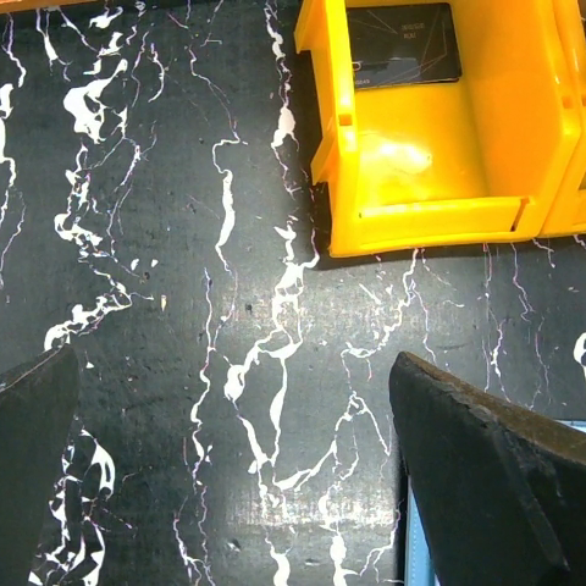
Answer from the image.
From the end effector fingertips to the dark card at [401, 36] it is 11.4 inches.
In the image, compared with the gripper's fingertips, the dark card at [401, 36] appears higher.
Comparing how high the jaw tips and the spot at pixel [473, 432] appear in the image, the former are higher.
